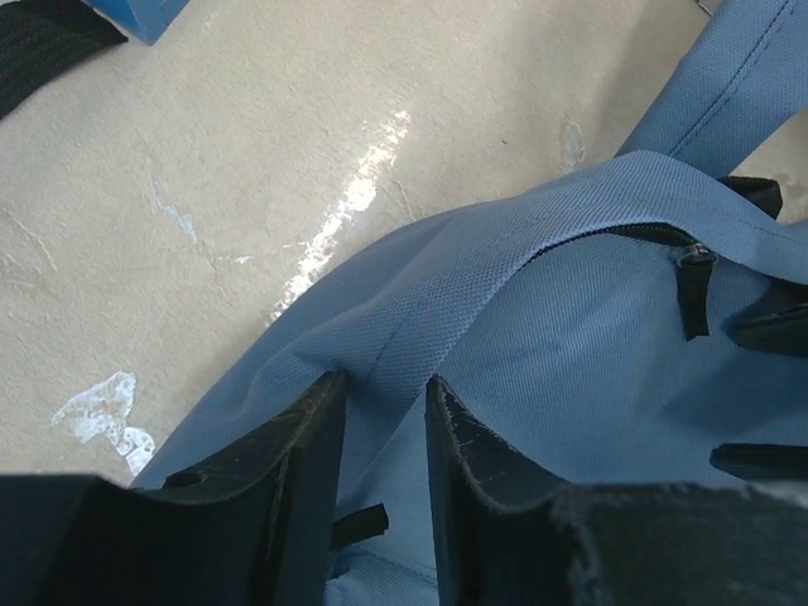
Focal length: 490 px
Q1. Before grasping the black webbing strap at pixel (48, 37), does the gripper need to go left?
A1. yes

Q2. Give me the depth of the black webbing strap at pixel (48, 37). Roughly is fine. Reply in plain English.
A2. Estimated at 7 in.

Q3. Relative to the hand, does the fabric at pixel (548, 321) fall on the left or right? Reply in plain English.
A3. The answer is right.

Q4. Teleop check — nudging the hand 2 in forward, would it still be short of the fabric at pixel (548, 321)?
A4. no

